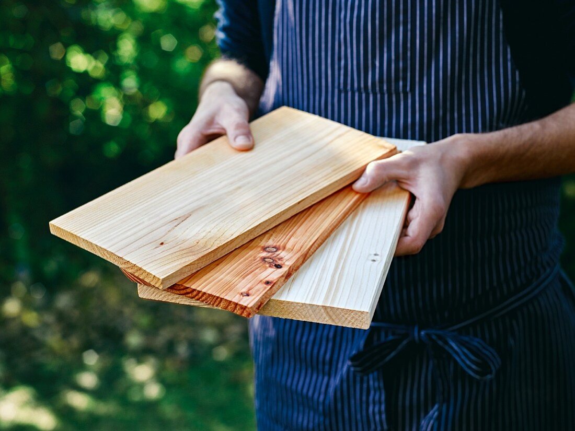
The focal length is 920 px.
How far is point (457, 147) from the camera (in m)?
0.944
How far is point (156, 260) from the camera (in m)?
0.808
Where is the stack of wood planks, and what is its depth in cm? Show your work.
Position in the image: (257, 224)
Endpoints: (56, 233), (403, 216)
Apparent size = √((403 − 56)² + (233 − 216)²) = 347 px
True size ≈ 33.0 cm
Distance from the camera = focal length × true size ÷ apparent size = 920 × 33.0 ÷ 347 = 87.5 cm
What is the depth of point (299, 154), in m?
0.981
